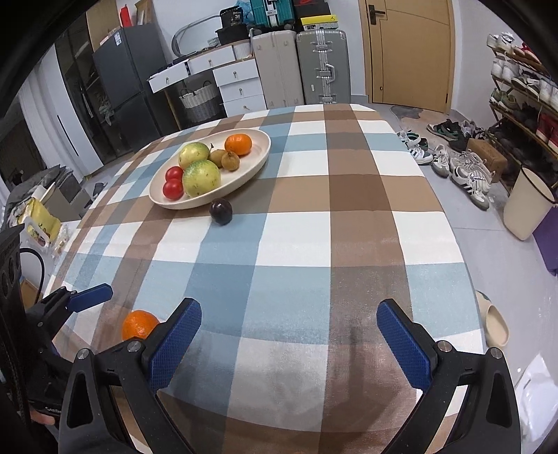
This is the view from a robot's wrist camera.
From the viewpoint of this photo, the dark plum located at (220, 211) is 214 mm away.
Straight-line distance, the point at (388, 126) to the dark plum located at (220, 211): 332 mm.
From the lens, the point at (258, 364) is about 134 mm away.
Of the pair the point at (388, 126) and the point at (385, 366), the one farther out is the point at (388, 126).
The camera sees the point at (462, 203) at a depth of 758 mm.
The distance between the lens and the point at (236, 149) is 290 mm.
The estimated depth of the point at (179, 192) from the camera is 261 mm.
